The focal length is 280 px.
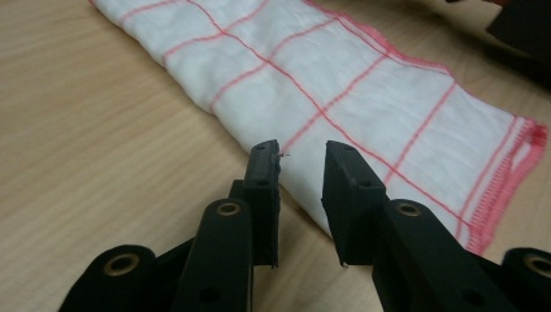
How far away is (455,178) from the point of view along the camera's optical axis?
0.479 ft

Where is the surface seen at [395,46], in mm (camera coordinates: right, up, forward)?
(90, 83, 212)

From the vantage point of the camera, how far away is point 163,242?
0.12m

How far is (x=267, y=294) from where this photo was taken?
10.9 centimetres

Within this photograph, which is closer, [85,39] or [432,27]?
[85,39]

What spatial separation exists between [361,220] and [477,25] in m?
0.26

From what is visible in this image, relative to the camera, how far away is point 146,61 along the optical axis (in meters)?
0.17

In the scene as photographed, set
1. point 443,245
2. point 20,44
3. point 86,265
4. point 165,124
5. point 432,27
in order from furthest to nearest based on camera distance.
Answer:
1. point 432,27
2. point 20,44
3. point 165,124
4. point 86,265
5. point 443,245

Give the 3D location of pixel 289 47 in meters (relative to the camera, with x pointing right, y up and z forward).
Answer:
(0.009, 0.071, 0.184)

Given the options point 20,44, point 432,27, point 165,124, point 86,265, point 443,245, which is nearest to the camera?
point 443,245

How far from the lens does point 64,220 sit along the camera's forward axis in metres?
0.12

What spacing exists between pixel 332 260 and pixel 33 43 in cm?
21.4

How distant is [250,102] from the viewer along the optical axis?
16.0 centimetres

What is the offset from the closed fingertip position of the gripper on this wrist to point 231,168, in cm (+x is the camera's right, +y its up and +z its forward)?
(-3.1, 0.2, 2.5)

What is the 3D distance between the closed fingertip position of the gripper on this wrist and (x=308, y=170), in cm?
2.8

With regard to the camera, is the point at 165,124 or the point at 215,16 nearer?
the point at 165,124

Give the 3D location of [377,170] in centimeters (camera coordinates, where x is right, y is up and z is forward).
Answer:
(5.2, -0.7, 14.3)

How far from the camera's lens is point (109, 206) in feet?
0.40

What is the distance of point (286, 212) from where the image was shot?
0.13 m

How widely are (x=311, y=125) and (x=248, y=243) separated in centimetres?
10.8

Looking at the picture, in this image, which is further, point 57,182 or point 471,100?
point 471,100

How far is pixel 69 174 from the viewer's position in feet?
0.42

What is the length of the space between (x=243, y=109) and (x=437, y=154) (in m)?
0.11

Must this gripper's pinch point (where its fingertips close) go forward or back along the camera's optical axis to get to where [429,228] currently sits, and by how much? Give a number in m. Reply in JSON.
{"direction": "back", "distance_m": 0.050}

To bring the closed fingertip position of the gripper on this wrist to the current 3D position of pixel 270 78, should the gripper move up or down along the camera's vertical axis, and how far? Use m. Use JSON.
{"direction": "up", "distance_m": 0.055}

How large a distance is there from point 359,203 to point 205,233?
39 mm

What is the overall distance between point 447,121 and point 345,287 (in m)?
0.12
